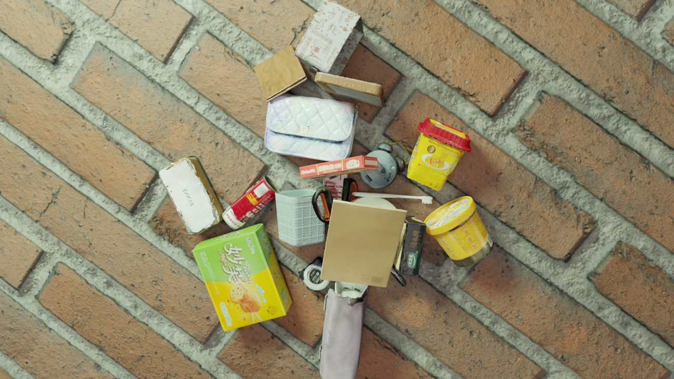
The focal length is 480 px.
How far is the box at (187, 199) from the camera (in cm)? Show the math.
Opposite edges: (175, 161), (208, 228)
Real size ≈ 17.1 cm
Apparent size = sqrt((208 - 175)^2 + (228 - 161)^2) = 75 px
Depth = focal length * real size / apparent size = 480 * 17.1 / 75 = 109.4 cm
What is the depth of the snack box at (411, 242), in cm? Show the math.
Opposite edges: (415, 217), (404, 274)
Real size ≈ 12.4 cm
Apparent size = sqrt((415 - 404)^2 + (274 - 217)^2) = 58 px
Depth = focal length * real size / apparent size = 480 * 12.4 / 58 = 102.6 cm
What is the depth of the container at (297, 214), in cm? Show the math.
Opposite edges: (300, 189), (300, 246)
Real size ≈ 12.6 cm
Apparent size = 246 - 189 = 57 px
Depth = focal length * real size / apparent size = 480 * 12.6 / 57 = 106.1 cm
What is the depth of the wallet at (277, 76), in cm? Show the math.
Opposite edges: (259, 83), (300, 62)
Real size ≈ 10.0 cm
Apparent size = sqrt((300 - 259)^2 + (83 - 62)^2) = 46 px
Depth = focal length * real size / apparent size = 480 * 10.0 / 46 = 104.3 cm
